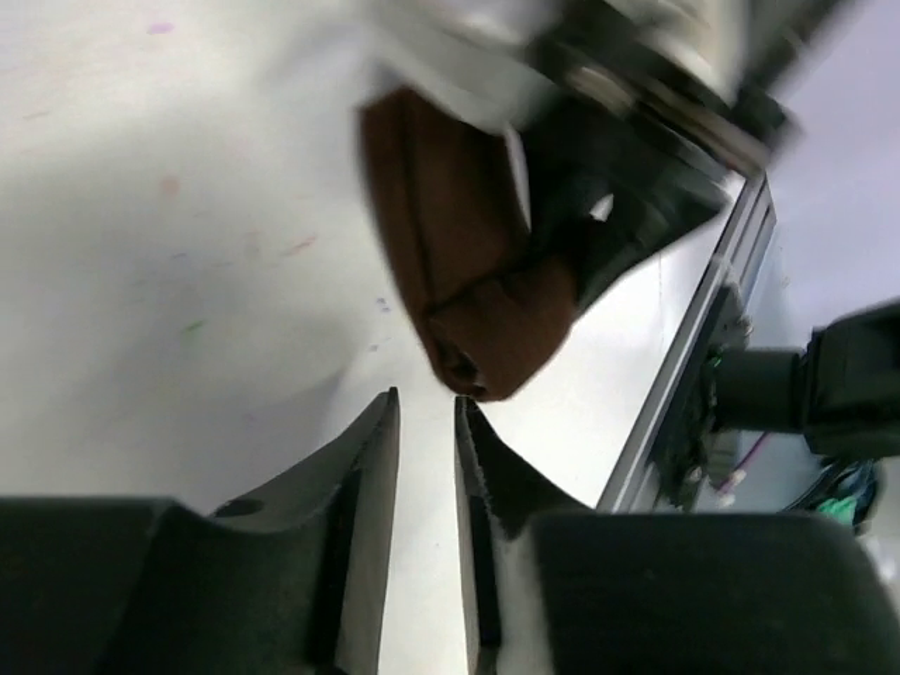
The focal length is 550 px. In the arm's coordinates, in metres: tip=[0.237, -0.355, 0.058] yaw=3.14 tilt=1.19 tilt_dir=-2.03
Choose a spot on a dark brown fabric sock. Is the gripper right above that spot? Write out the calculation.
Dark brown fabric sock: pixel (492, 315)
Spot straight below the gripper: (326, 403)
Gap right in the picture ≈ 0.055 m
Gap up in the picture ≈ 0.033 m
Picture right, in the arm's axes = (cos(yaw), sin(yaw)) = (cos(3.14), sin(3.14)) = (-1.000, 0.002)
Picture up, in the arm's axes = (-sin(yaw), cos(yaw)) = (-0.002, -1.000)
Move = gap right × picture right + gap up × picture up = 0.055 × (-1.000, 0.002) + 0.033 × (-0.002, -1.000) = (-0.055, -0.033) m
New position = tip + move = (0.237, -0.355) + (-0.055, -0.033) = (0.182, -0.388) m
Distance to move = √((-0.055)² + (-0.033)²) = 0.064 m
Lined up (within 0.02 m)? 0.064 ≥ 0.02, so no
